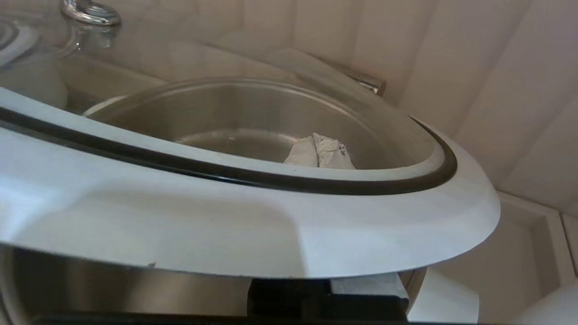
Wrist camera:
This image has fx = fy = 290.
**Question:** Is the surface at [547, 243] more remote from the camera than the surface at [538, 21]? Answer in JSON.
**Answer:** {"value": true}

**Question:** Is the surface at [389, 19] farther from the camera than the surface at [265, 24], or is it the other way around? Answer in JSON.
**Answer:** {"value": "surface at [265, 24]"}

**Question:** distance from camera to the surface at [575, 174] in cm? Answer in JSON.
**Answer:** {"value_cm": 31.8}

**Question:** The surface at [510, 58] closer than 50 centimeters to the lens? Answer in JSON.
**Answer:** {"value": true}

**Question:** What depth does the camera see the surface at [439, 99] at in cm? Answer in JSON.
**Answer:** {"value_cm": 33.6}

